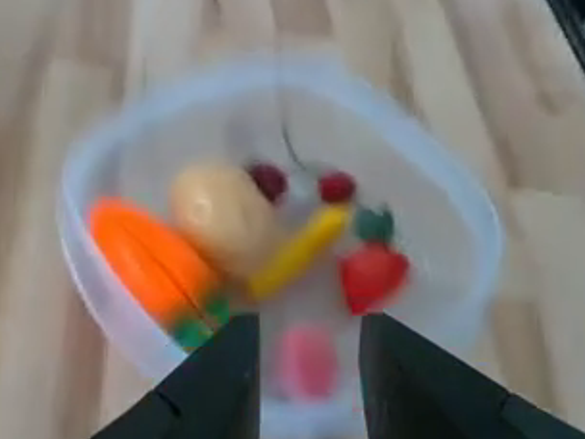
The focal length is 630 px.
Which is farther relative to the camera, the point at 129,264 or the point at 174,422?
the point at 129,264

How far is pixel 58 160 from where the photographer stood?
31.7 centimetres

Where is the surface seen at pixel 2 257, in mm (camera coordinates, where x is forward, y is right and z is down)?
(278, -133, 17)

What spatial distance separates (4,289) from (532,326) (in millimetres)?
254

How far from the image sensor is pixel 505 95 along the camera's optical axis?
42.9 cm

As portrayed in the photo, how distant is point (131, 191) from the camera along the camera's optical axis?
1.034ft

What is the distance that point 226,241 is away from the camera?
0.872 feet

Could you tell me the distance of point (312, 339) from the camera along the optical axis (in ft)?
0.937

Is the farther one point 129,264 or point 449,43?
point 449,43

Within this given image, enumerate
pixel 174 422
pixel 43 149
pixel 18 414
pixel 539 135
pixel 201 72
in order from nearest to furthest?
pixel 174 422 < pixel 18 414 < pixel 43 149 < pixel 201 72 < pixel 539 135

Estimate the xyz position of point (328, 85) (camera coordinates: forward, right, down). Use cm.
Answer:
(39.5, 2.2, -8.4)

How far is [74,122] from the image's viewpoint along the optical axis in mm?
334

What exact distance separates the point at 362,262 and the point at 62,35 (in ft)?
0.758

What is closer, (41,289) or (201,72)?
(41,289)

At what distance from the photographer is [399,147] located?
1.236 ft

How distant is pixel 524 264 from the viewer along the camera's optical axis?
0.342 metres

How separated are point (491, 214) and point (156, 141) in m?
0.192

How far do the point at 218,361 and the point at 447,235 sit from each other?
0.275 m

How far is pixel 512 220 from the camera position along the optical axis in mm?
360

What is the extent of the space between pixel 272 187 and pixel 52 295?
0.118 metres

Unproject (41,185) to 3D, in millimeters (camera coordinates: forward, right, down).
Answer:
(306, -125, -17)

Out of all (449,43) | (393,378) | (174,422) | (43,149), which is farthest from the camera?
(449,43)
